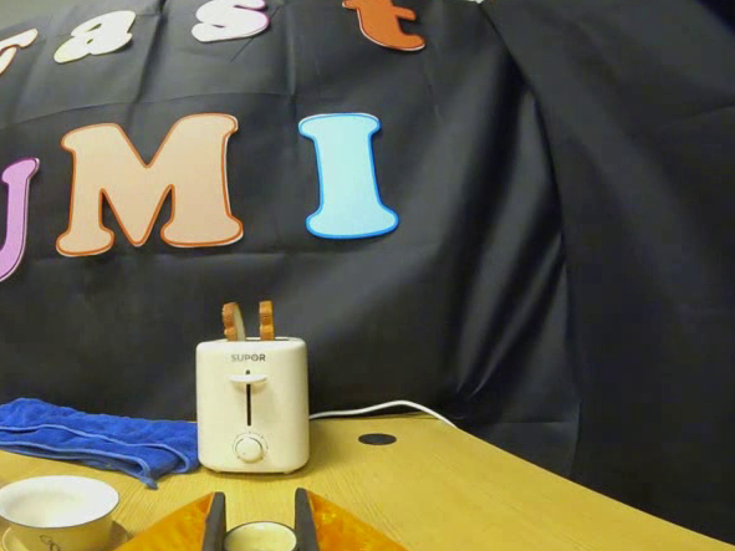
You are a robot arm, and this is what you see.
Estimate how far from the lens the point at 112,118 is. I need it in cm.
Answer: Looks like 69.9 cm.
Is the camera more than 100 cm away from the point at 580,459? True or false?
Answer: false
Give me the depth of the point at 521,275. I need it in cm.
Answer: Looks like 77.0 cm.
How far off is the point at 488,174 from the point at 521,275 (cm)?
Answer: About 24.1 cm, straight-line.
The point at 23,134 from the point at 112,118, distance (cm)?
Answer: Around 27.2 cm, point to point.
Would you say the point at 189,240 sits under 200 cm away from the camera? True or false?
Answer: true
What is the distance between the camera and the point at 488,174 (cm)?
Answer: Approximately 79.9 cm.
